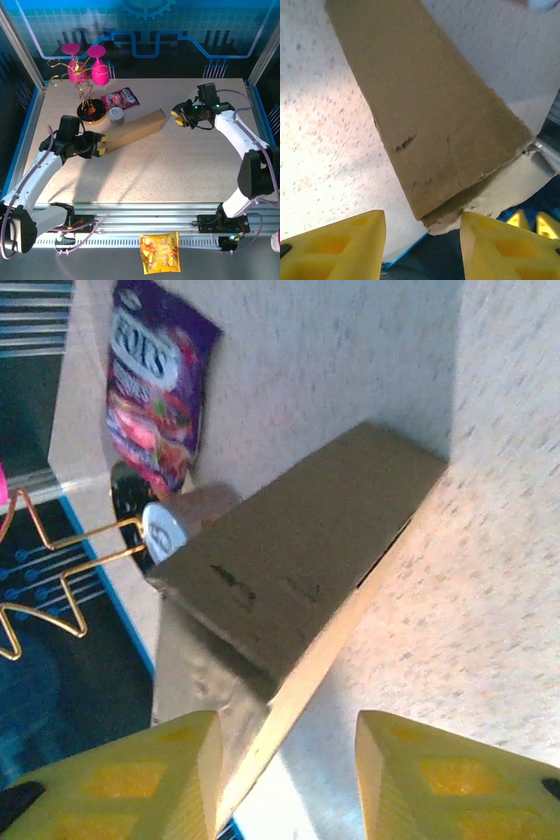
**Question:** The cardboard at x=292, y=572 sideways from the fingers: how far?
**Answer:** 0.002 m to the right

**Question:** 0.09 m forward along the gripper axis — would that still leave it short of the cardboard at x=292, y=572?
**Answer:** nope

